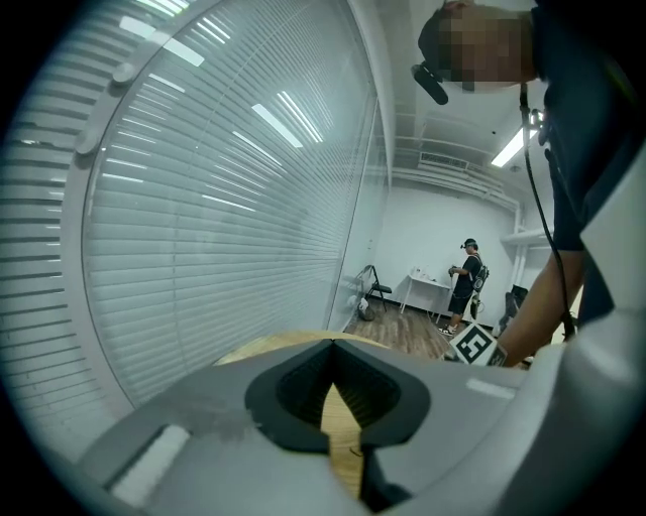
### Tell me the distance from the camera to the person seen at 468,287.
[A] 1.05 m
[B] 1.90 m
B

### camera to the surface at 345,192 distance pls
[A] 0.82 m
[B] 0.46 m
[C] 2.59 m
[D] 1.46 m
A

### Quick one: depth of the surface at 367,150?
[A] 0.97 m
[B] 0.56 m
A

### Can you tell if the surface at 442,285 is closer to the camera than the surface at 396,325?
[A] Yes
[B] No
B

### How far does the camera sit from the surface at 397,328?
[A] 3.90 m
[B] 2.08 m
B

### what is distance of the surface at 249,133 to the camera
[A] 0.15 m
[B] 0.05 m
[C] 0.25 m
[D] 0.09 m
C

### How far is the surface at 351,135 from me, looking through this camera?
[A] 0.69 m
[B] 3.35 m
[C] 1.98 m
[D] 1.17 m
A

### What is the direct line distance between the person seen at 468,287 and the surface at 345,192?
[A] 2.54 m
[B] 1.29 m
A

